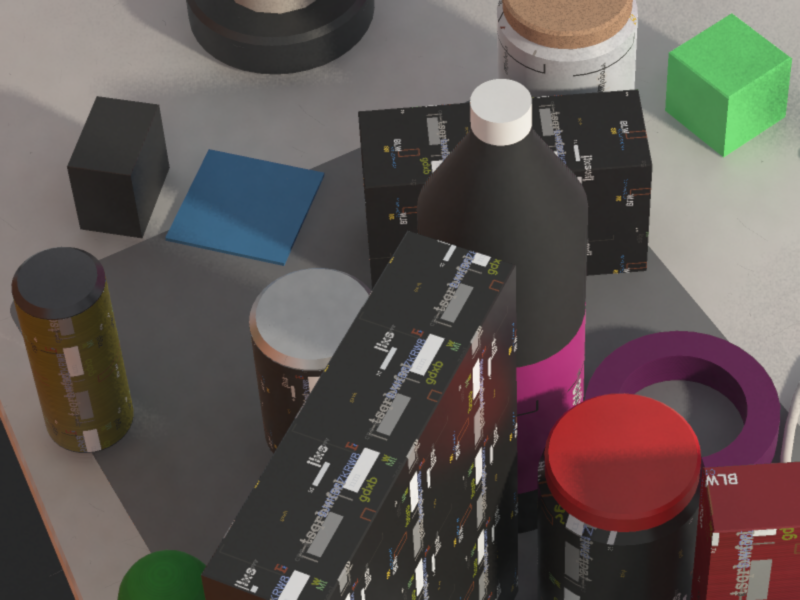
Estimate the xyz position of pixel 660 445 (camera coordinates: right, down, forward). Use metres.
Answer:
(0.135, 0.075, 1.256)

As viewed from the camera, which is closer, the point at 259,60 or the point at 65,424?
the point at 65,424

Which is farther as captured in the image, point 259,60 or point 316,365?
point 259,60

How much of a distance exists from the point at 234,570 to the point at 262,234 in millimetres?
525

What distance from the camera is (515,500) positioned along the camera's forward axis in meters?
1.299

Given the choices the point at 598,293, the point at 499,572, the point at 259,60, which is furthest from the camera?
the point at 259,60

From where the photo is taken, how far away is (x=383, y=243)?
1.481m

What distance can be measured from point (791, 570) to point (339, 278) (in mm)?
324

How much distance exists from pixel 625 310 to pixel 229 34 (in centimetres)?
33.7

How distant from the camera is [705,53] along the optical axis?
61.51 inches

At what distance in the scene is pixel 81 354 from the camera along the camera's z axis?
4.505 ft

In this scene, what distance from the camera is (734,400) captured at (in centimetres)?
144.7

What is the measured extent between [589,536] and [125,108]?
18.64 inches

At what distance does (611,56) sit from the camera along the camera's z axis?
1492 millimetres

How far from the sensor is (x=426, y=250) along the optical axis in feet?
3.808

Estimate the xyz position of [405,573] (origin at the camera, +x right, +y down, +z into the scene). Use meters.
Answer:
(0.003, 0.128, 1.139)

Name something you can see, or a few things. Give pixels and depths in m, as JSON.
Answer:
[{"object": "cube", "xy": [727, 84], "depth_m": 1.544}, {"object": "block", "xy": [118, 167], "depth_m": 1.514}]

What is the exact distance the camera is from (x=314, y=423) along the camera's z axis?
109.8cm
